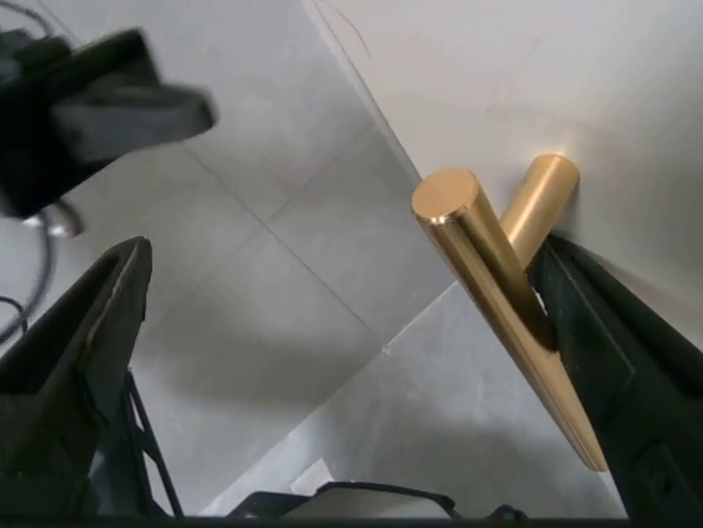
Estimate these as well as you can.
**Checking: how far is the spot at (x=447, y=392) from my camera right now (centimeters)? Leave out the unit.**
80.9

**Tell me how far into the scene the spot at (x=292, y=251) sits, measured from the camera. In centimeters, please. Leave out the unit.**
69.8

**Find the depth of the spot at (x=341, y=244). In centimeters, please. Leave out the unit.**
73.3

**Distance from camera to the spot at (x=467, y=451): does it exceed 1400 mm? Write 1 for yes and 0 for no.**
0

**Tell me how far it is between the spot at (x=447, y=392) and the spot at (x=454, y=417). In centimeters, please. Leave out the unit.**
4.2

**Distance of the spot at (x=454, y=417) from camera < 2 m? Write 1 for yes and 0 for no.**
1

